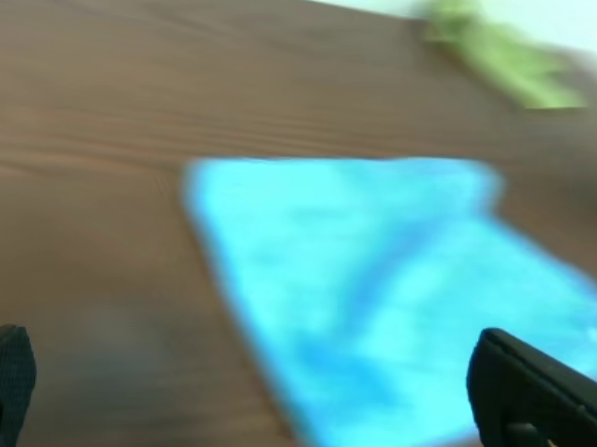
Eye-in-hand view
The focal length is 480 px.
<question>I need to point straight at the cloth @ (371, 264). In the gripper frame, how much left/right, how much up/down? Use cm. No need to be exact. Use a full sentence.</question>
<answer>It's 9 cm to the right and 13 cm down in the gripper's frame.</answer>
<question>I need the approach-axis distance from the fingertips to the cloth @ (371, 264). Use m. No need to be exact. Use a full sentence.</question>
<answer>Along the tool axis, the cloth @ (371, 264) sits beyond the tool tip by 0.21 m.</answer>
